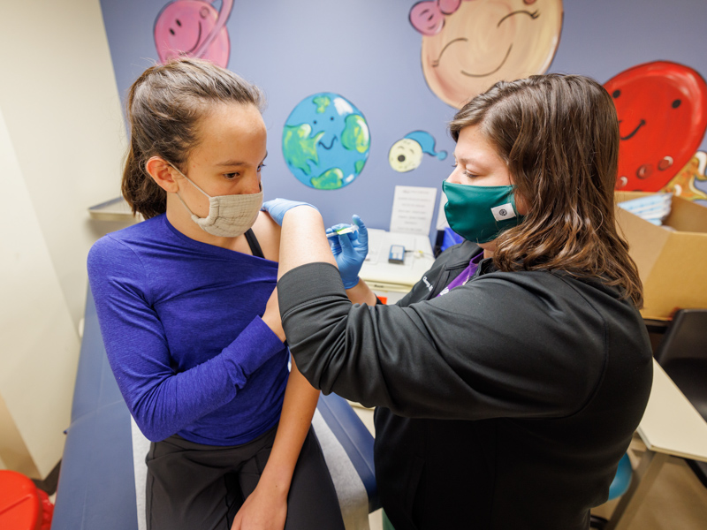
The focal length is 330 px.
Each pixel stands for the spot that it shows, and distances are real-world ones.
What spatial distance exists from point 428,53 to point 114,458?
8.12ft

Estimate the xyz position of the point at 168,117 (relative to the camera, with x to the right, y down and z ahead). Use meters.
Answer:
(-0.43, -0.34, 0.77)

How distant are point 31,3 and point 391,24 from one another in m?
1.80

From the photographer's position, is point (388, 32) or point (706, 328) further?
point (388, 32)

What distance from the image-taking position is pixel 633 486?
4.41ft

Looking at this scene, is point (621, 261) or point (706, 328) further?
point (706, 328)

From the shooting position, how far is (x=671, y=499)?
5.69 feet

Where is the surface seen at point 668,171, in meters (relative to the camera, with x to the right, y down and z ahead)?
(1.91, -0.57, 2.02)

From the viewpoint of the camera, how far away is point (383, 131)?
7.30ft

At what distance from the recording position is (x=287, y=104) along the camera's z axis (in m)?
2.23

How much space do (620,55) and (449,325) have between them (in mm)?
2222

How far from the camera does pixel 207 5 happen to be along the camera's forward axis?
199 centimetres

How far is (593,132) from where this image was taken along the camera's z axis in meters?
0.66

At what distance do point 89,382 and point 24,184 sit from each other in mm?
949

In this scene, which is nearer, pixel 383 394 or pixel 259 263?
pixel 383 394

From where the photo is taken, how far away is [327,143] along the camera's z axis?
2.30 meters

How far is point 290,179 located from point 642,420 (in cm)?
229

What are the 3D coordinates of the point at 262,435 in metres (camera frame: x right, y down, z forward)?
(-0.29, 0.54, 1.06)

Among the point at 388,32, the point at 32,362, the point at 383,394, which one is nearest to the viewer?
the point at 383,394

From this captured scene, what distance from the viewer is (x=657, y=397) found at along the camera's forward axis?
129 cm

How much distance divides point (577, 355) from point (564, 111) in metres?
0.46

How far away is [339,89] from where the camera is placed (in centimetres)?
216

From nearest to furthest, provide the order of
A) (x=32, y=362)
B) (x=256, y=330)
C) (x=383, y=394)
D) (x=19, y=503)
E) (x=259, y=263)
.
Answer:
(x=383, y=394)
(x=256, y=330)
(x=259, y=263)
(x=19, y=503)
(x=32, y=362)
